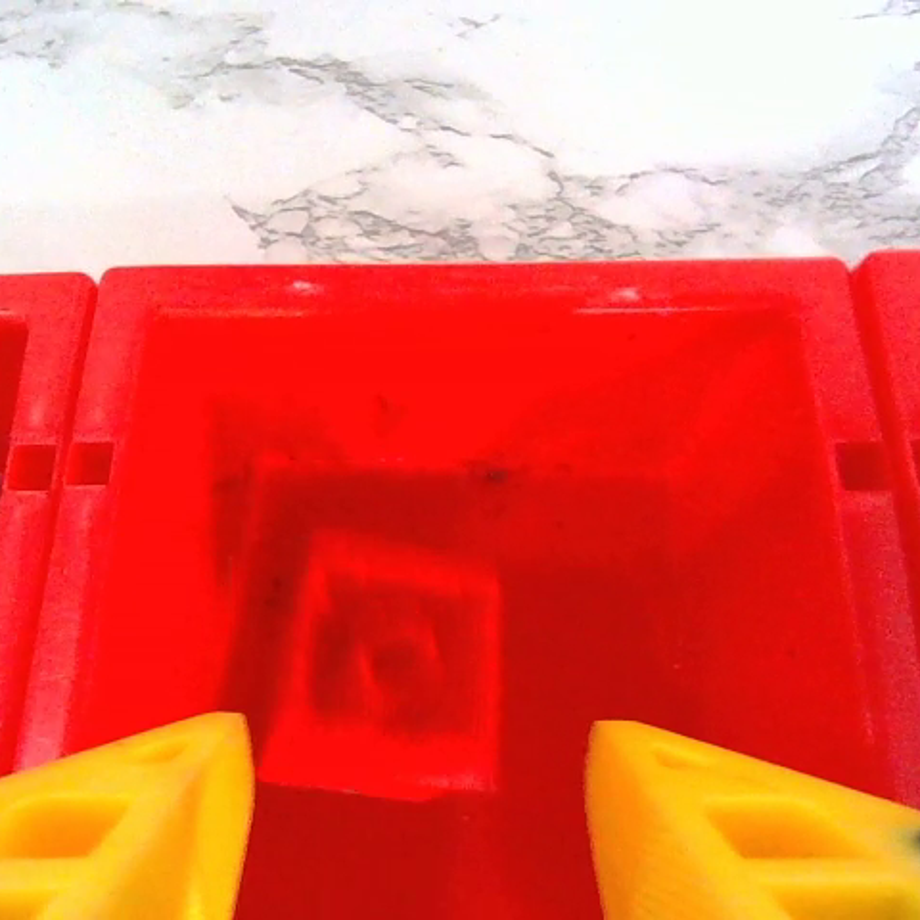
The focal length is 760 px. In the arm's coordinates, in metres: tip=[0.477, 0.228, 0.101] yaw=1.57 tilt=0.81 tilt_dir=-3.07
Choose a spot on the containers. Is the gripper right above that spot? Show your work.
Containers: pixel (474, 290)
Where the gripper would land: (451, 759)
Offset right in the picture: about 0.008 m
Offset up in the picture: about 0.068 m
Picture right, in the arm's axes = (cos(yaw), sin(yaw)) = (cos(1.57), sin(1.57)) = (0.001, 1.000)
Picture up, in the arm's axes = (-sin(yaw), cos(yaw)) = (-1.000, 0.001)
Move = offset right * picture right + offset up * picture up = 0.008 * (0.001, 1.000) + 0.068 * (-1.000, 0.001) = (-0.068, 0.008) m
Target = tip + move = (0.477, 0.228) + (-0.068, 0.008) = (0.409, 0.236) m
Length of the move = sqrt((-0.068)^2 + 0.008^2) = 0.068 m
Lined up (within 0.02 m)? 0.068 >= 0.02, so no
